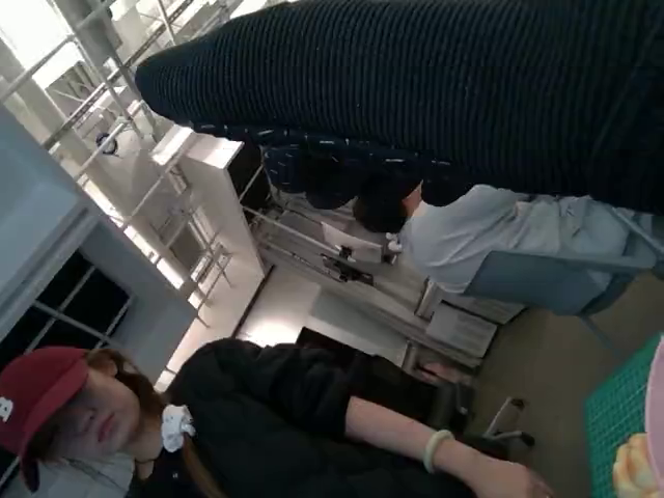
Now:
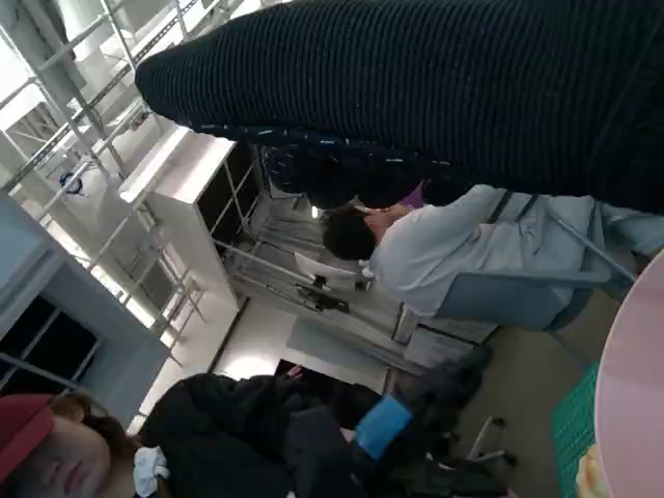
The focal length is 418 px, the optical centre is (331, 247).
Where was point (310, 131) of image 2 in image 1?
on the gripper
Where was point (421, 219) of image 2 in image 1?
hidden
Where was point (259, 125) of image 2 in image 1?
on the gripper
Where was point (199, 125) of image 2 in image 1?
on the gripper
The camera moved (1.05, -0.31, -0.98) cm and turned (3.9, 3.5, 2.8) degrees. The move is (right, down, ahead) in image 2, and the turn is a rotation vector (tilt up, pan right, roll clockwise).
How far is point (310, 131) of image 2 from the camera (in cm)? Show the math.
In image 1: it moves with the camera, so can't triangulate
Depth ≈ 7.8 cm
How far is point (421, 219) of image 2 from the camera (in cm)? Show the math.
In image 1: hidden, so can't triangulate
Depth ≈ 108.5 cm
